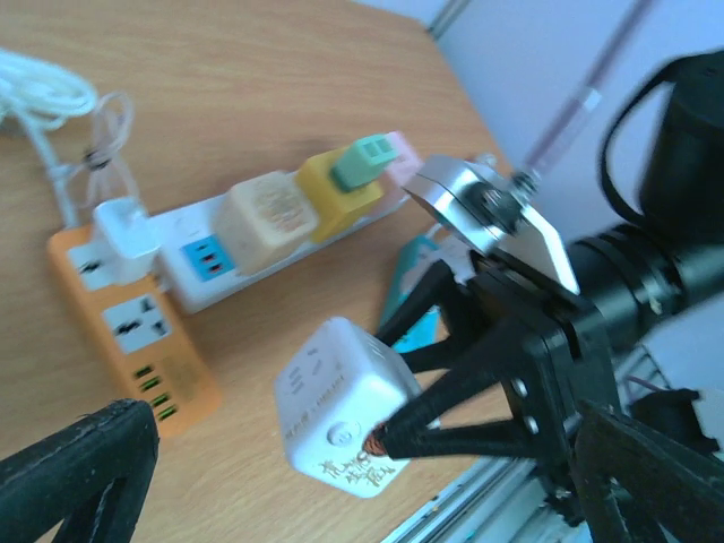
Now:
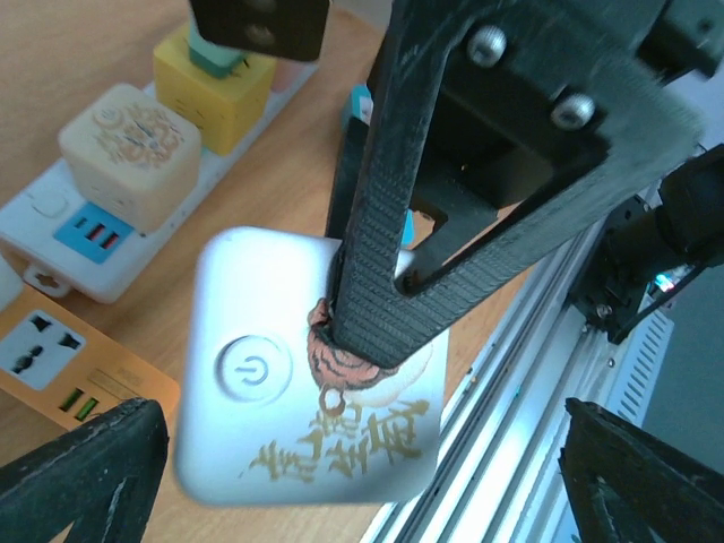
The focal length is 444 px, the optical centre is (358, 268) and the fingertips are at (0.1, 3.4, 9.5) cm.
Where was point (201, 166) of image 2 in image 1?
[300, 245]
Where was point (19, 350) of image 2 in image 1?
[126, 318]
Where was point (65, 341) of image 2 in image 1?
[156, 326]
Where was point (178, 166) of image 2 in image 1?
[294, 239]
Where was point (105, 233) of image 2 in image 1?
[214, 262]
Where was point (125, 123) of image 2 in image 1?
[274, 197]
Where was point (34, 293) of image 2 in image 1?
[151, 282]
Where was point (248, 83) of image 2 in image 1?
[358, 203]
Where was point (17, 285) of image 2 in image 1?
[143, 272]
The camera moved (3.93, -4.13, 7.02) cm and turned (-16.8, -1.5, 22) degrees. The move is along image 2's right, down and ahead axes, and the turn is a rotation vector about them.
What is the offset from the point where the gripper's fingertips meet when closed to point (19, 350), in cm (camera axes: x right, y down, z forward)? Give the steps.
Match in image 1: (126, 318)
Lens distortion: small
Corrected for the turn = (126, 318) rotated by (16.8, 1.5, -22) degrees = (154, 270)
Disparity in x = 154 - 19 = 135 px
Pixels from centre = 154 - 358 = -204 px
Depth = (focal length * move right - pixels from centre * move ahead) / disparity = (444 * 3.93 - (-204) * 7.02) / 135 = (1744.92 - (-1432.08)) / 135 = 3177 / 135 = 23.5 cm
Right of the camera ≈ -18.2 cm
Down from the camera ≈ 4.4 cm
Offset = (right, down, depth) - fingertips = (-18.2, 4.4, 23.5) - (0.1, 3.4, 9.5) = (-18.3, 1.0, 14.0) cm
Would the fingertips close on that exact spot? no
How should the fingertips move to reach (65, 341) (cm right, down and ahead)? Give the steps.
Match in image 1: (156, 326)
Lens distortion: small
Corrected for the turn = (156, 326) rotated by (16.8, 1.5, -22) degrees = (184, 266)
Disparity in x = 184 - 65 = 119 px
Pixels from centre = 184 - 358 = -174 px
Depth = (focal length * move right - pixels from centre * move ahead) / disparity = (444 * 3.93 - (-174) * 7.02) / 119 = (1744.92 - (-1221.48)) / 119 = 2966.4 / 119 = 24.9 cm
Right of the camera ≈ -16.7 cm
Down from the camera ≈ 4.1 cm
Offset = (right, down, depth) - fingertips = (-16.7, 4.1, 24.9) - (0.1, 3.4, 9.5) = (-16.8, 0.7, 15.4) cm
Would the fingertips close on that exact spot? no
